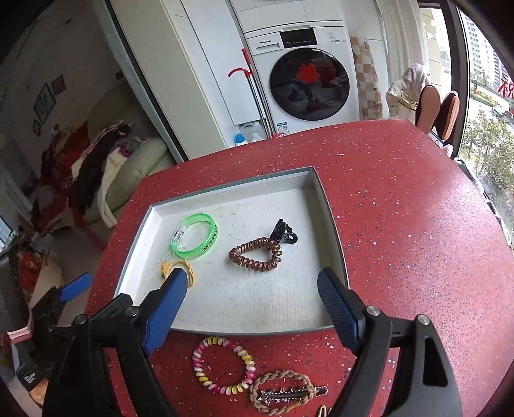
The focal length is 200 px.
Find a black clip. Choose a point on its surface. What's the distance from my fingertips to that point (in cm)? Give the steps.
Where the fingertips would meet: pixel (253, 273), depth ≈ 12.9 cm
Black clip: pixel (282, 233), depth ≈ 22.3 cm
Ahead = object depth - fingertip depth = 22.3 - 12.9 = 9.4 cm
Right of the fingertips ≈ 3.4 cm
Down from the fingertips ≈ -2.0 cm
Straight-line distance = √(ahead² + right² + down²) = √(9.4² + 3.4² + (-2.0)²) = 10.2 cm
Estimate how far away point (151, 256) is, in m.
0.29
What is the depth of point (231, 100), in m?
1.12
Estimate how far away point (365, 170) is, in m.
0.28
